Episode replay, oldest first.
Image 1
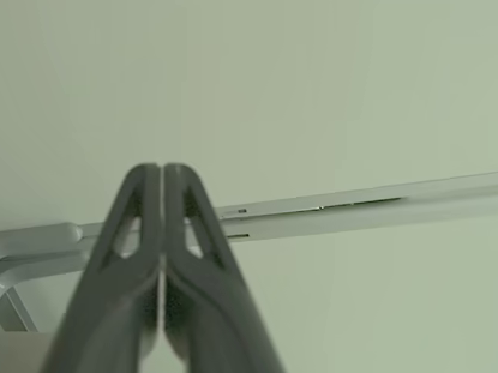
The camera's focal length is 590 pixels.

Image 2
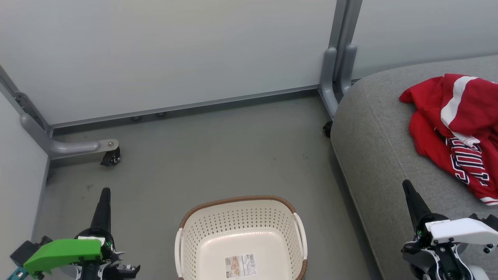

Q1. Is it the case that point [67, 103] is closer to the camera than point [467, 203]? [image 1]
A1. yes

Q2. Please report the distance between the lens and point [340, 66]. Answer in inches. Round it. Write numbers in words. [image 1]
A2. twenty-nine inches

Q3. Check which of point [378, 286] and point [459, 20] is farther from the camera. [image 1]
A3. point [378, 286]

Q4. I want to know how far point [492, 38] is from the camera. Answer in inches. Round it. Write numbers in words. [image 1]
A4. twenty-nine inches

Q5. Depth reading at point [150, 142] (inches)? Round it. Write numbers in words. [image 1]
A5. thirty-one inches

